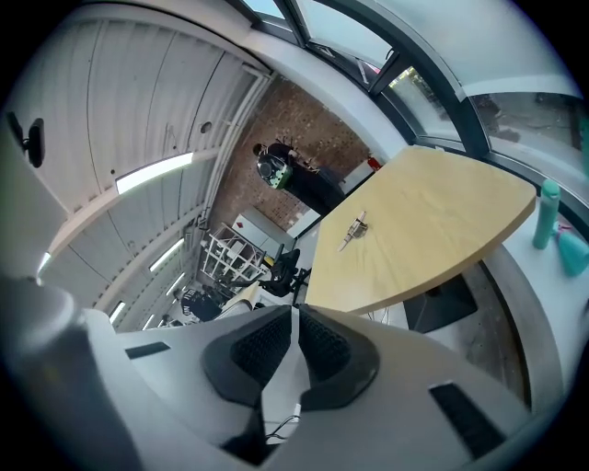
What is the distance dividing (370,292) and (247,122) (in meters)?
3.394

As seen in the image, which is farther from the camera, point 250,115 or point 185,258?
point 185,258

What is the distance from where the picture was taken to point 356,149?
2.205 m

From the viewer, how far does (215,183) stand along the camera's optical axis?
3039mm

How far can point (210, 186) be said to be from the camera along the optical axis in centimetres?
295.1

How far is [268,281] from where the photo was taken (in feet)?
5.235

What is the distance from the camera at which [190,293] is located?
89.55 inches

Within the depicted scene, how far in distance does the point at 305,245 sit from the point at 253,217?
4.583 ft

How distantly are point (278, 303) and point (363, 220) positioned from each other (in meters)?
0.951

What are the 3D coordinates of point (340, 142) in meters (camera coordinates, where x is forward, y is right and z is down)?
(2.208, 0.826, -1.728)

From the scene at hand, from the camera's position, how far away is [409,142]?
3.455 feet

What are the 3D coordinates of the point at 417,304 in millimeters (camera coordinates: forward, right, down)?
(650, 763, 429)

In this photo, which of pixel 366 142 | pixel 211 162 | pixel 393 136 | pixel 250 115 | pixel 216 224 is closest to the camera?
pixel 393 136

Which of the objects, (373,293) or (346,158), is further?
(346,158)

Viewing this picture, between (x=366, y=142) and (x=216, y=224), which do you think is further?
(x=216, y=224)

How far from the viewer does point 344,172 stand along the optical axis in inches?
98.38

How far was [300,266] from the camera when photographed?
2591 millimetres

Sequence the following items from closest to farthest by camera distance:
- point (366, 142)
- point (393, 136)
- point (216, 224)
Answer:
point (393, 136) → point (366, 142) → point (216, 224)

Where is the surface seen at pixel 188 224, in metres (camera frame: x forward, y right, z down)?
(3.721, -3.324, -0.353)

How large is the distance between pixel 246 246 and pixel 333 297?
4.381m

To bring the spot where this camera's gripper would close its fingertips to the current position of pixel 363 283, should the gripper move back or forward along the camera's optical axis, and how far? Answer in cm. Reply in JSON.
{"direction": "forward", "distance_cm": 19.8}

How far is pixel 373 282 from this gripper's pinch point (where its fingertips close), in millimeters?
258

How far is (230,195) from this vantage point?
3456 mm

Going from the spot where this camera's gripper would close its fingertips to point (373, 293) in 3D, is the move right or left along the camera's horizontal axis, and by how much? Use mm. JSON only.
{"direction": "right", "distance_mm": 173}

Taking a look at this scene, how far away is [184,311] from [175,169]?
2609 millimetres

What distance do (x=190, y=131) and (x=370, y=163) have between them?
295.9cm

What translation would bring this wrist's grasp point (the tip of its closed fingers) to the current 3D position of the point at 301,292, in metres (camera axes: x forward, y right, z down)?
(1.740, 0.096, 0.733)
